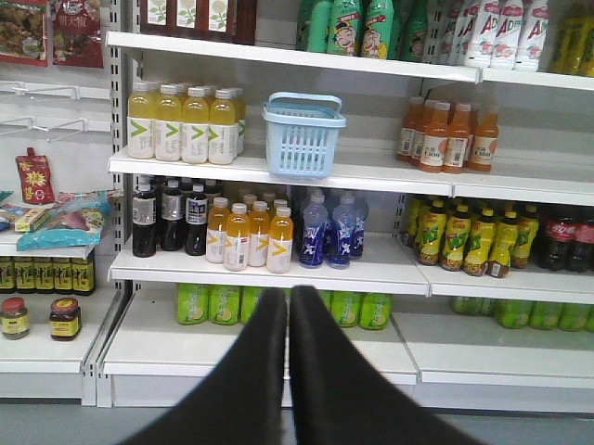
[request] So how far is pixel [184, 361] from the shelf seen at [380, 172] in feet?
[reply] Just about 2.5ft.
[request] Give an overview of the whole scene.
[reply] White store-style shelving holds rows of colorful bottles, including yellow, orange, dark and blue ones. Some packets and small jars sit on the left, and a light blue basket stands among the bottles on an upper shelf. A dark, blurred shape, possibly part of the gripper, rises from the bottom of the view.
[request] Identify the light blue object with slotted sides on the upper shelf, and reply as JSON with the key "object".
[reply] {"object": "basket"}
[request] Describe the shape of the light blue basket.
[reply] Roughly rectangular, tapering slightly toward the bottom
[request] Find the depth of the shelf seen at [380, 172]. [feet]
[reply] Its depth is about 3.8ft.
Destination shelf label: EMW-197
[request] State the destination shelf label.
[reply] The destination shelf label is EMW-197.
